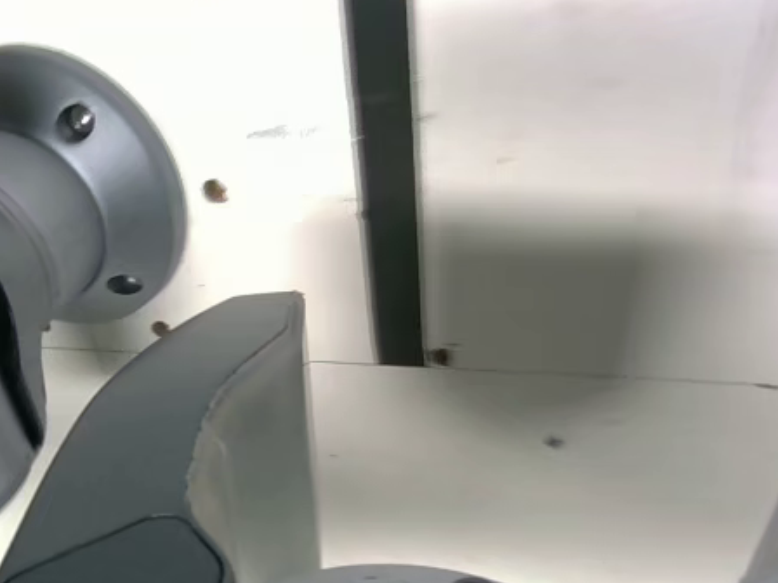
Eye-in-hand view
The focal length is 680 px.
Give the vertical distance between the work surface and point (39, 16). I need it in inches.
0.0 in
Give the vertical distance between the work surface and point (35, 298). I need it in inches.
2.6 in
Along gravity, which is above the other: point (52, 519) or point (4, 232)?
point (52, 519)
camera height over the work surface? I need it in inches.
8.5 in
